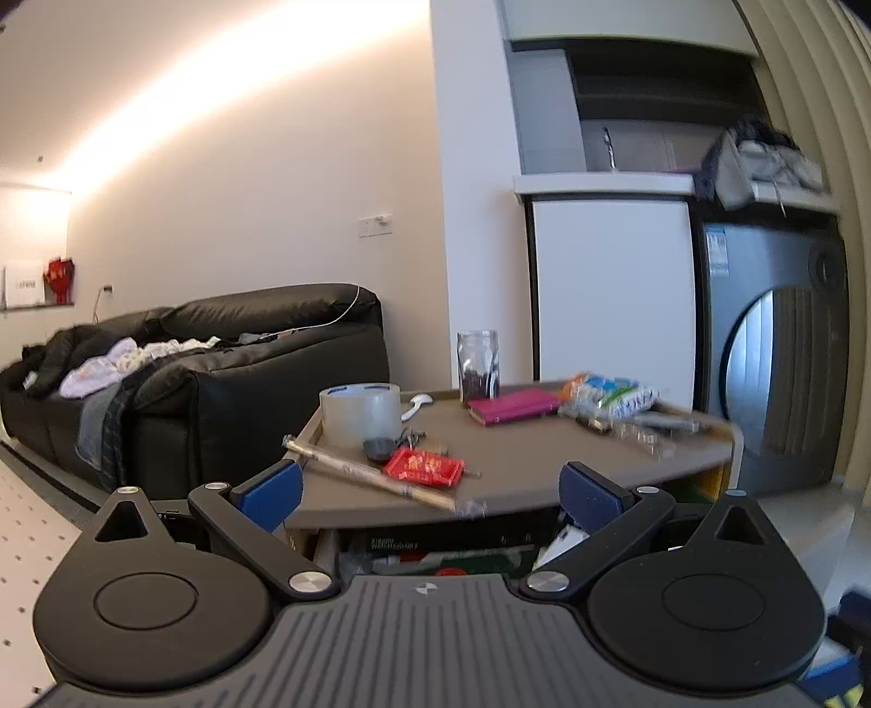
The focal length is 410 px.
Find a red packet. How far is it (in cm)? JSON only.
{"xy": [412, 465], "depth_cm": 31.8}
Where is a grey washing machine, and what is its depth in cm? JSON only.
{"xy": [776, 337], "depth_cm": 80.9}
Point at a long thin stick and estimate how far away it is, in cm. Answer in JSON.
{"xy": [361, 472], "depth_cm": 31.2}
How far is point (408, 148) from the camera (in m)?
1.672
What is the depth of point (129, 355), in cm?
135.9
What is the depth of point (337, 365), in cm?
121.9
